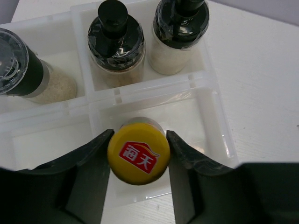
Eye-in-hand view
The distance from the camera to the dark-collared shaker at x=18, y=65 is 16 cm.
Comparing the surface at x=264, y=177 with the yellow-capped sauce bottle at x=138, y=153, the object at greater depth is the yellow-capped sauce bottle at x=138, y=153.
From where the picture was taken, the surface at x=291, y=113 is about 30 cm away.
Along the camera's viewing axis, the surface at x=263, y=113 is 30 cm out.
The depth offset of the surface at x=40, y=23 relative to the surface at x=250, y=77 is -8 cm.
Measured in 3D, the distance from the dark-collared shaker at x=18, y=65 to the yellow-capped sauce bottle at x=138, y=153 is 14 cm.
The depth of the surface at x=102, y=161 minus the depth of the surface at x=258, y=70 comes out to -19 cm.
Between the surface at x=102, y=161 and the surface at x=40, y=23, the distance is 21 cm.
